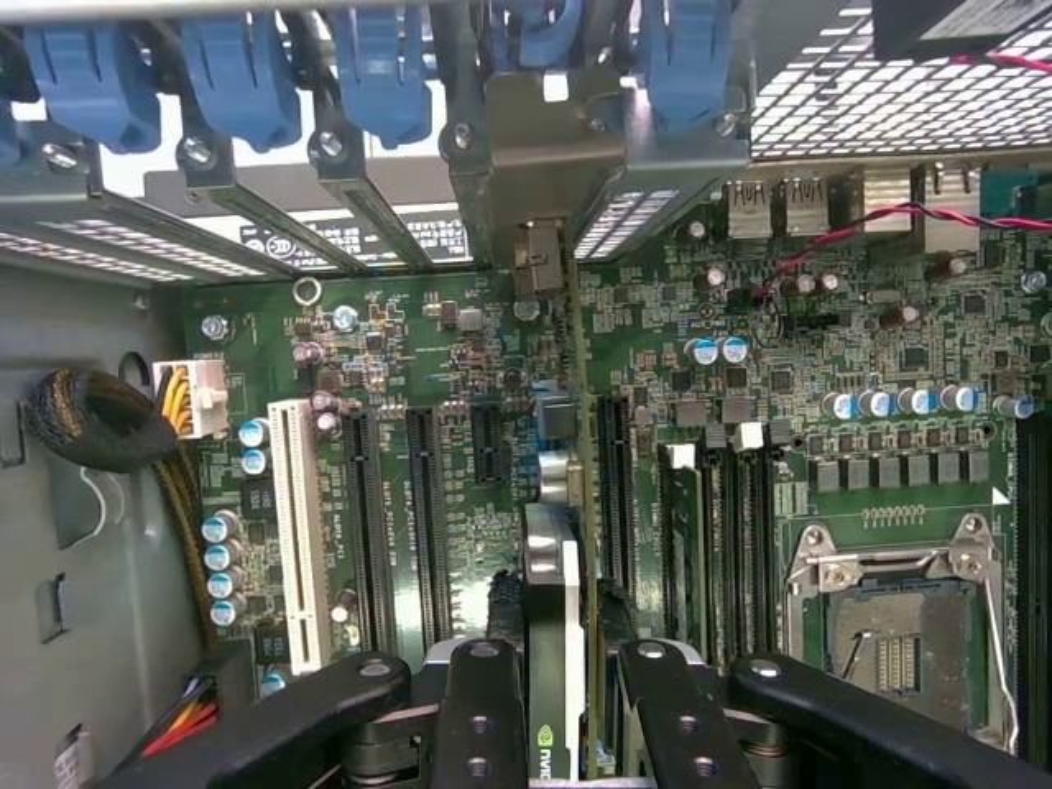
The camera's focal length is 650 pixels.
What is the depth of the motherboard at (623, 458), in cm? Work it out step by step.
Physical span ≈ 26.4 cm
Edge pixels: (233, 429), (1015, 489)
Span in pixels = √((1015 - 233)² + (489 - 429)²) = 784 px
Depth = focal length · physical span / span in pixels = 650 · 26.4 / 784 = 21.9 cm
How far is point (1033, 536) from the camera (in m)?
0.220
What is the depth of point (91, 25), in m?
0.083
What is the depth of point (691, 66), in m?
0.087
